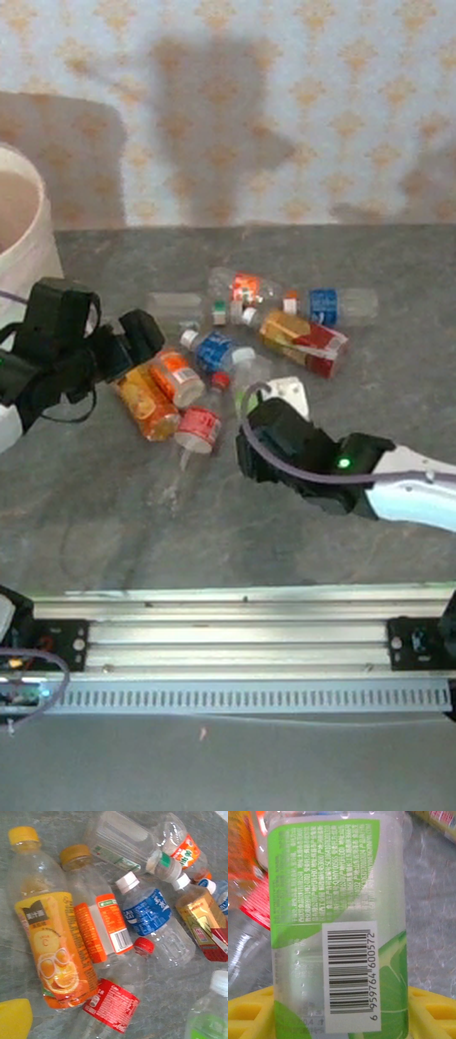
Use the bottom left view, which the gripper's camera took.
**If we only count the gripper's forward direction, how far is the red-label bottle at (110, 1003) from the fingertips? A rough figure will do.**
11 centimetres

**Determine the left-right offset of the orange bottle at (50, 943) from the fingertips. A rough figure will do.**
left: 8 centimetres

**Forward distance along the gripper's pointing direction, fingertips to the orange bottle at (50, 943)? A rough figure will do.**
12 centimetres

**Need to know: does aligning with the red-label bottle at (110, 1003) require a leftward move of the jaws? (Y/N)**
Y

